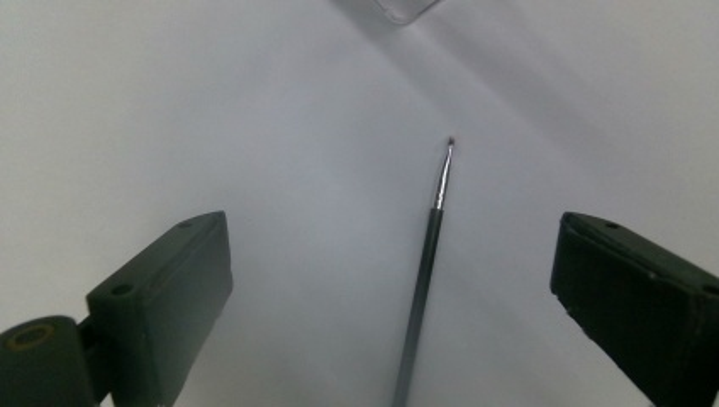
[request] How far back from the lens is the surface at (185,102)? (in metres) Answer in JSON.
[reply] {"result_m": 0.183}
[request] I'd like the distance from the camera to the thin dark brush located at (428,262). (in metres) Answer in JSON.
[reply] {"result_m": 0.164}
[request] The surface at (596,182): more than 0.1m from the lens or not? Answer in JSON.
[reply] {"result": true}
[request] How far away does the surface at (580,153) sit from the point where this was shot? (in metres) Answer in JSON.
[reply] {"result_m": 0.169}
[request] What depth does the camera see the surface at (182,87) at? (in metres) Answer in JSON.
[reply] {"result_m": 0.184}
